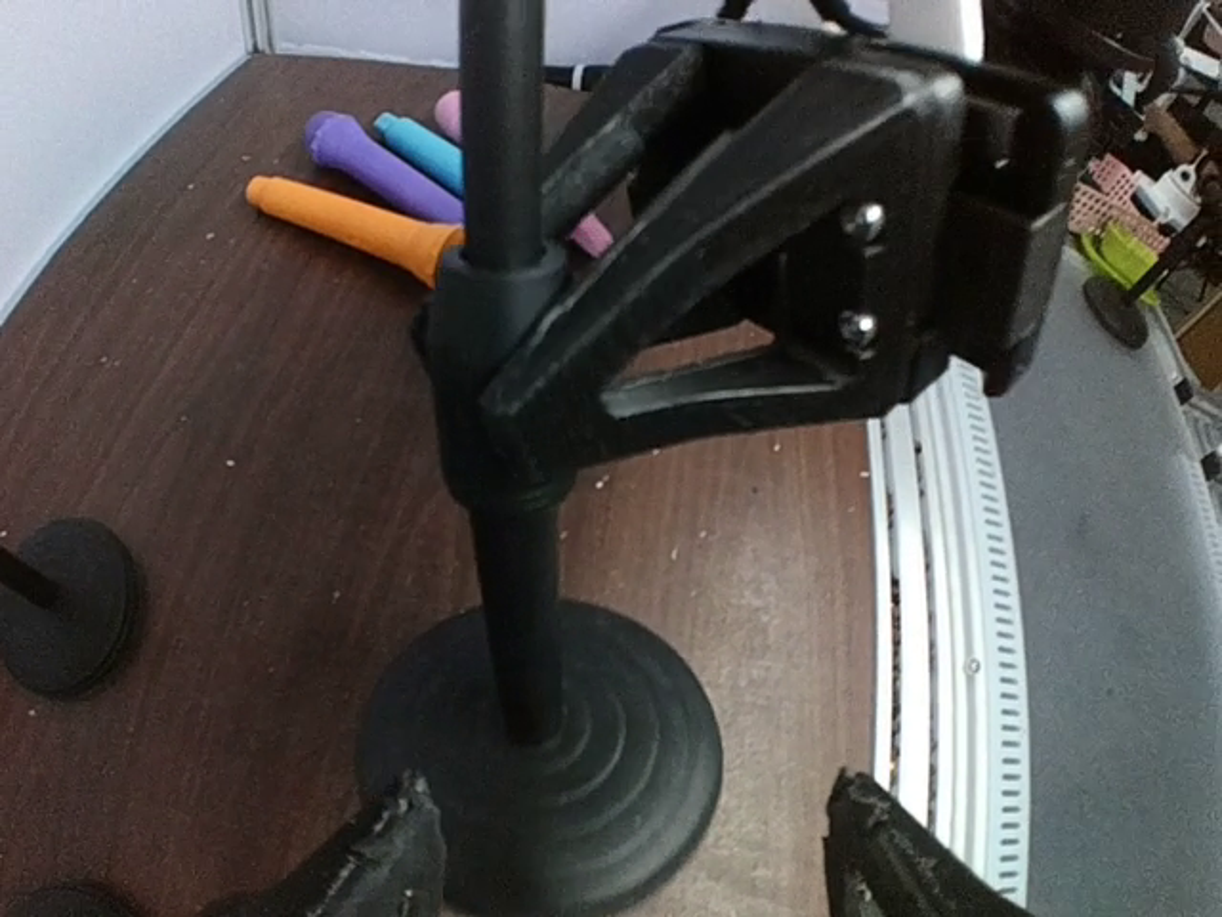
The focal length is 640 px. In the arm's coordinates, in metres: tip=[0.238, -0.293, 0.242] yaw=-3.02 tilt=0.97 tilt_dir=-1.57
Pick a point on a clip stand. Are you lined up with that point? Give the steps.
Clip stand: pixel (69, 583)
Where the gripper would land if it went straight down: (586, 814)
Gap right in the picture: about -0.289 m
Gap up in the picture: about 0.079 m
Picture right, in the arm's axes = (cos(yaw), sin(yaw)) = (cos(-3.02), sin(-3.02)) = (-0.993, -0.121)
Picture up, in the arm's axes = (-sin(yaw), cos(yaw)) = (0.121, -0.993)
Move = gap right * picture right + gap up * picture up = -0.289 * (-0.993, -0.121) + 0.079 * (0.121, -0.993) = (0.297, -0.043) m
New position = tip + move = (0.238, -0.293) + (0.297, -0.043) = (0.535, -0.336) m
Distance to move = sqrt(0.297^2 + (-0.043)^2) = 0.300 m
Lined up (within 0.02 m)? 0.300 >= 0.02, so no
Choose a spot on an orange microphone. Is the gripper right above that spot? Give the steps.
Orange microphone: pixel (409, 243)
Where the gripper would land if it went straight down: (586, 814)
Gap right in the picture: about -0.126 m
Gap up in the picture: about 0.342 m
Picture right, in the arm's axes = (cos(yaw), sin(yaw)) = (cos(-3.02), sin(-3.02)) = (-0.993, -0.121)
Picture up, in the arm's axes = (-sin(yaw), cos(yaw)) = (0.121, -0.993)
Move = gap right * picture right + gap up * picture up = -0.126 * (-0.993, -0.121) + 0.342 * (0.121, -0.993) = (0.167, -0.324) m
New position = tip + move = (0.238, -0.293) + (0.167, -0.324) = (0.405, -0.617) m
Distance to move = sqrt(0.167^2 + (-0.324)^2) = 0.365 m
Lined up (within 0.02 m)? 0.365 >= 0.02, so no
